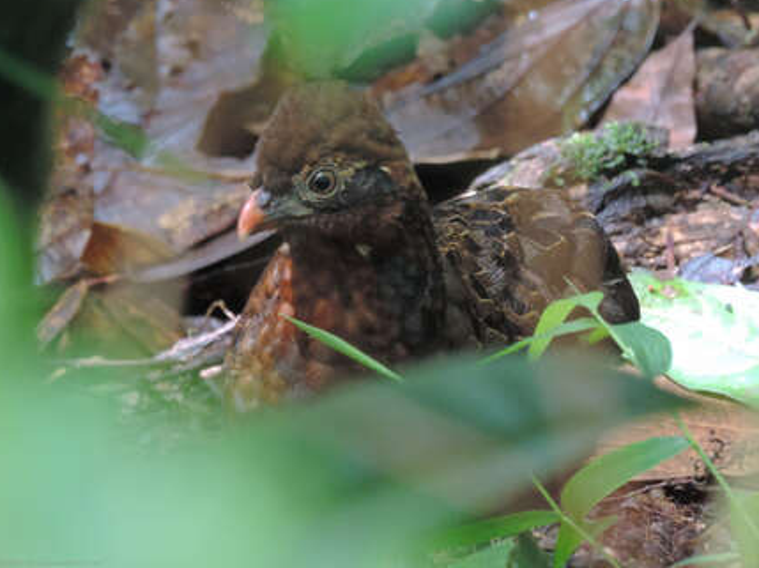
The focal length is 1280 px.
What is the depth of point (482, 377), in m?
0.295
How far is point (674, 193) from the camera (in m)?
0.838
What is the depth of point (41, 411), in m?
0.271
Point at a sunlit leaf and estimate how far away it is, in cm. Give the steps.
Pixel: (614, 473)
Edges: (561, 503), (683, 437)
Apparent span = sqrt((683 - 561)**2 + (503 - 437)**2) = 139 px
Actual span ~ 4.8 cm
Depth = focal length * actual span / apparent span = 1280 * 4.8 / 139 = 44.2 cm
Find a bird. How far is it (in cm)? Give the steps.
Pixel: (393, 255)
Edges: (237, 230), (620, 266)
Apparent span = sqrt((620 - 237)**2 + (266 - 230)**2) = 385 px
Actual span ~ 17.6 cm
Depth = focal length * actual span / apparent span = 1280 * 17.6 / 385 = 58.5 cm
